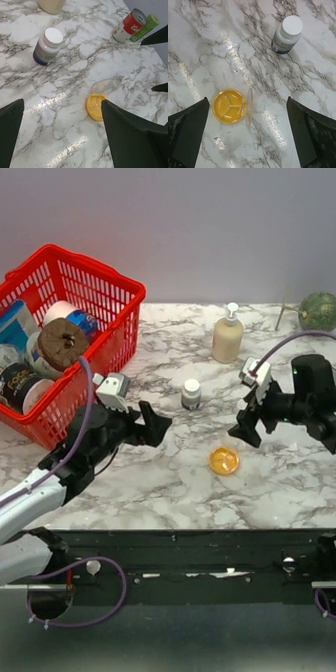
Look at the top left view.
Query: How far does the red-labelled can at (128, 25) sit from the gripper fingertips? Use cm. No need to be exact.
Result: roughly 43cm
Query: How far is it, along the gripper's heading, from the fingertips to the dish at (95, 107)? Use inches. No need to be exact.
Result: About 4in, forward only.
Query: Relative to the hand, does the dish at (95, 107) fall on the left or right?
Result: Right, no doubt.
